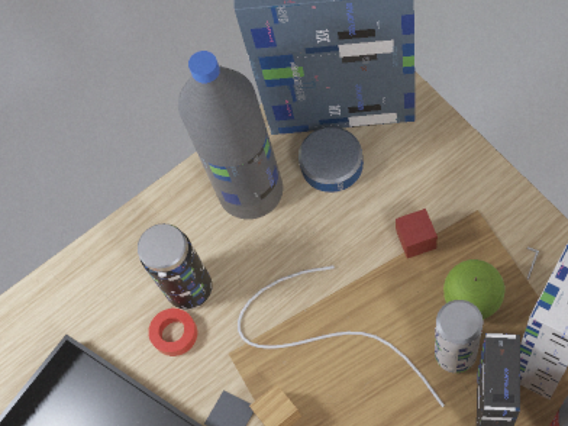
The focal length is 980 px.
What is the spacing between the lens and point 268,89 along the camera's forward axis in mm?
1258

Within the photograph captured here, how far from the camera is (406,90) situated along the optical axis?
4.175 feet

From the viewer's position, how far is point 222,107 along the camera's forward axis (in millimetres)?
1088

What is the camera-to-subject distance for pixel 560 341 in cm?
96.8

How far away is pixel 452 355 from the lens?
112.3 centimetres

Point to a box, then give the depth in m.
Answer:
(331, 41), 1.166 m

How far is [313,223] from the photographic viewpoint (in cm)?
130.5

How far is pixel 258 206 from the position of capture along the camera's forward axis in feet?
4.228

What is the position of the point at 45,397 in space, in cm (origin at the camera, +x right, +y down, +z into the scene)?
(-29.0, 22.8, 125.3)

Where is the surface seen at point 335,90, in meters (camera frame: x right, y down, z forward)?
(0.066, -0.157, 1.266)

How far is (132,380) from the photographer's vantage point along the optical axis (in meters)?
1.209
